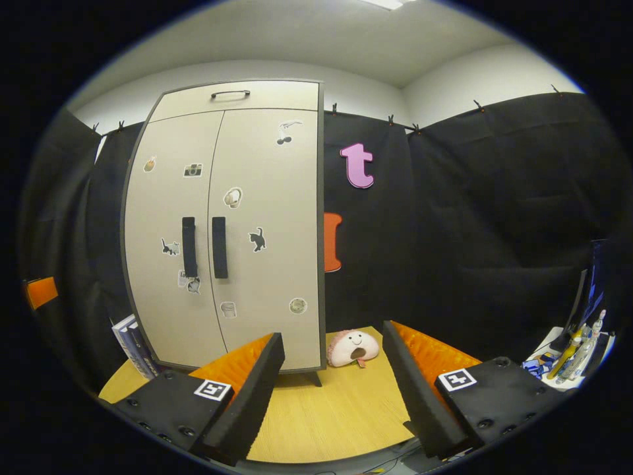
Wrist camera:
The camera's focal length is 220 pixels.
Which lies at a shorter distance from the camera: the surface at (322, 136) or the surface at (377, 295)?
Answer: The surface at (322, 136) is the nearer one.
So how far away from us is the surface at (159, 228) in this picture? A rough figure will do.
Answer: I'd estimate 0.42 m.
So is the surface at (380, 378) further from the camera than 1 m, would you say?
Answer: No.
Give me the depth of the surface at (328, 379). A rough figure will do.
Answer: Estimated at 0.58 m.
What depth does the camera see the surface at (404, 175) at? A rough figure will do.
Answer: 1.20 m.
Let me know whether the surface at (343, 84) is farther from the camera than 0.87 m.
Answer: Yes.
